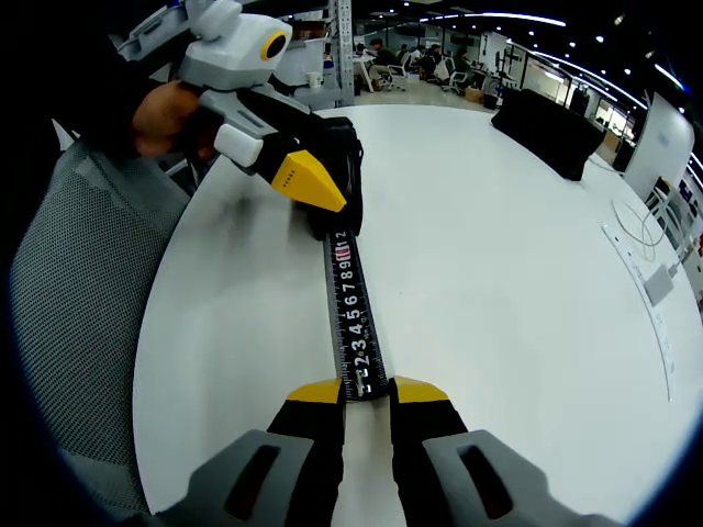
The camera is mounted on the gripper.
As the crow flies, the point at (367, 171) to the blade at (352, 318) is 18.3 cm.
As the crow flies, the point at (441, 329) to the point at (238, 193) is 25.9 cm.
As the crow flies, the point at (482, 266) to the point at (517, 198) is 13.3 cm.
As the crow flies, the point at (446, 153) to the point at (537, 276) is 20.9 cm.
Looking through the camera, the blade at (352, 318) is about 13.2 cm away.
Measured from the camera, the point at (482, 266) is 16.8 cm away.
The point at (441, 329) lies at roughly 14.0 cm from the camera.
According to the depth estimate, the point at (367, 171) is 24.9 cm from the camera.
